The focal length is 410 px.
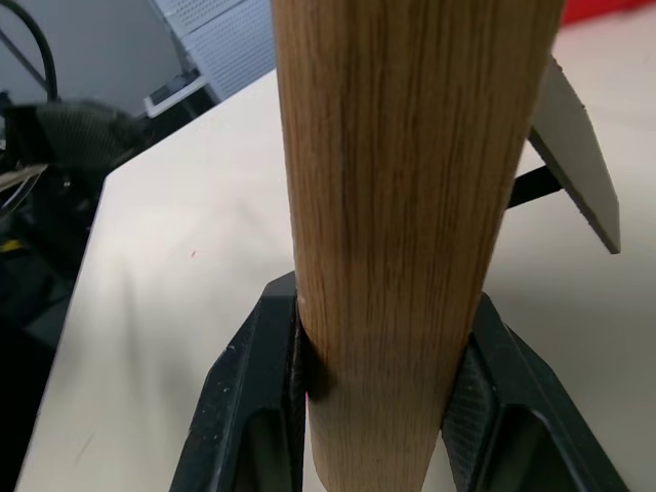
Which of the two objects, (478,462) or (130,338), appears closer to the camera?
(478,462)

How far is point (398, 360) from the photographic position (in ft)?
0.215

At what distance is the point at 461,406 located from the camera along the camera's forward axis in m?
0.068

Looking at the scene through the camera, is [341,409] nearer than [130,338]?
Yes

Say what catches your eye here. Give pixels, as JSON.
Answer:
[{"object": "fold-out stand", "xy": [575, 165]}]

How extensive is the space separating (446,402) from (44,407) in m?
0.285

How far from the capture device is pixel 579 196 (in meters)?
0.068

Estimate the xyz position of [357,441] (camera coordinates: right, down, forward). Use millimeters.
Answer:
(7, 39, 80)

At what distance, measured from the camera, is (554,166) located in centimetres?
6.3

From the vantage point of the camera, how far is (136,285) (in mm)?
329

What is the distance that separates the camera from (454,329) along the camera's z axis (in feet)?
0.206

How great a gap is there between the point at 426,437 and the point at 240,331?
4.3 cm

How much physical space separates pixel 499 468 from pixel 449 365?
1.7 centimetres

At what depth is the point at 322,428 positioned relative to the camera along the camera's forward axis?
0.270ft

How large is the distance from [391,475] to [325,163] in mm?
71

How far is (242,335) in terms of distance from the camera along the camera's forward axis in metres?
0.067

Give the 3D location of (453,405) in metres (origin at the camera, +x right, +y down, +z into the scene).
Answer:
(0.023, 0.028, 0.072)

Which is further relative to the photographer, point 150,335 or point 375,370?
point 150,335
